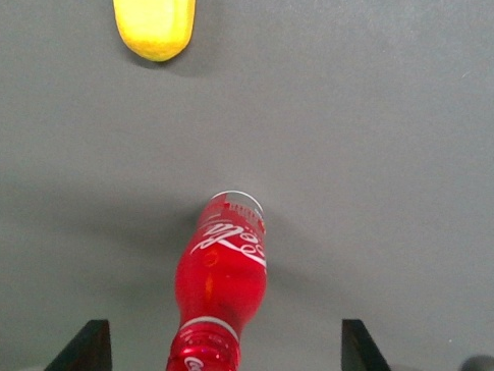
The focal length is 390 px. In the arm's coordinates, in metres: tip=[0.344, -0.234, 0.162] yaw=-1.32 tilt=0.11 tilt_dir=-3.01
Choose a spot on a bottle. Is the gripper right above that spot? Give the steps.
Bottle: pixel (222, 265)
Spot straight below the gripper: (221, 327)
Offset right in the picture ≈ -0.001 m
Offset up in the picture ≈ 0.011 m
Picture right, in the arm's axes = (cos(yaw), sin(yaw)) = (cos(-1.32), sin(-1.32)) = (0.248, -0.969)
Picture up, in the arm's axes = (-sin(yaw), cos(yaw)) = (0.969, 0.248)
Move = offset right × picture right + offset up × picture up = -0.001 × (0.248, -0.969) + 0.011 × (0.969, 0.248) = (0.010, 0.004) m
Target = tip + move = (0.344, -0.234) + (0.010, 0.004) = (0.354, -0.230) m
Distance to move = √(0.010² + 0.004²) = 0.011 m
Lined up (within 0.02 m)? 0.011 < 0.02, so yes
